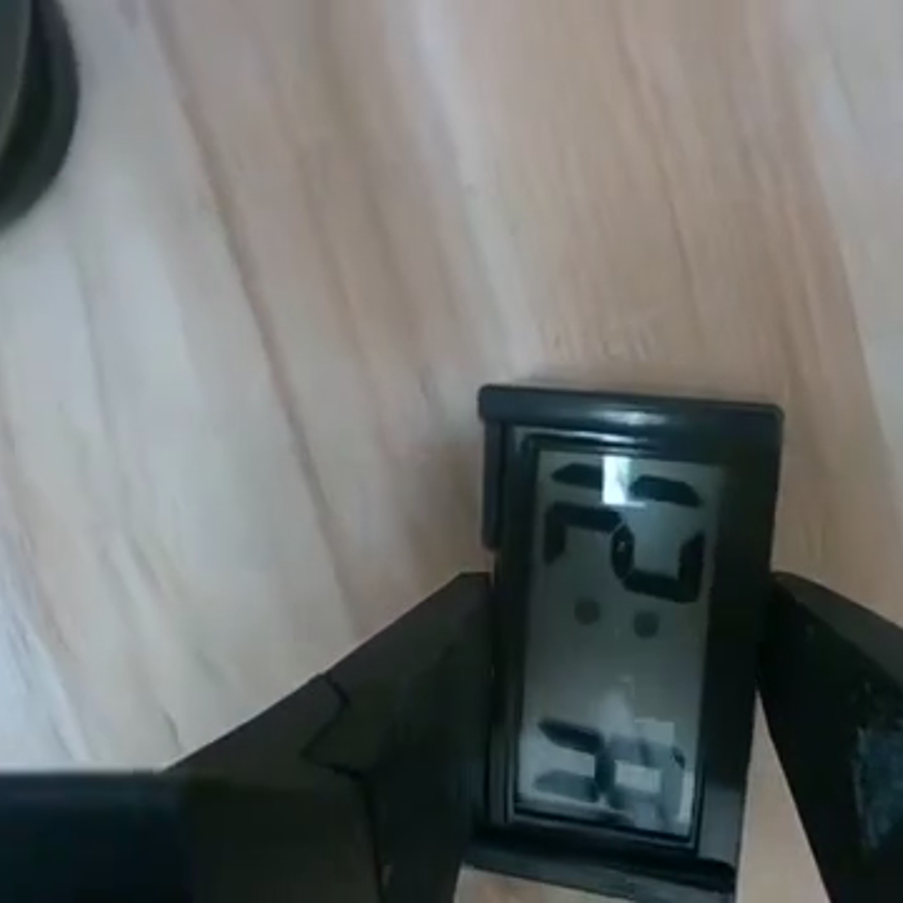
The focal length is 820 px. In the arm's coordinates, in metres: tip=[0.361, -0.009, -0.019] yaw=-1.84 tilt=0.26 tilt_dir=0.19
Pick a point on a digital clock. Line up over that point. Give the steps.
Digital clock: pixel (630, 477)
Going straight down, the gripper lands at: (635, 601)
Error right in the picture ≈ 0.000 m
Error up in the picture ≈ 0.019 m
Picture right, in the arm's axes = (cos(yaw), sin(yaw)) = (cos(-1.84), sin(-1.84)) = (-0.266, -0.964)
Picture up, in the arm's axes = (-sin(yaw), cos(yaw)) = (0.964, -0.266)
Move = error right × picture right + error up × picture up = 0.000 × (-0.266, -0.964) + 0.019 × (0.964, -0.266) = (0.018, -0.005) m
New position = tip + move = (0.361, -0.009) + (0.018, -0.005) = (0.379, -0.014) m
Distance to move = √(0.018² + (-0.005)²) = 0.019 m
Already lined up (within 0.02 m)? 0.019 < 0.02, so yes
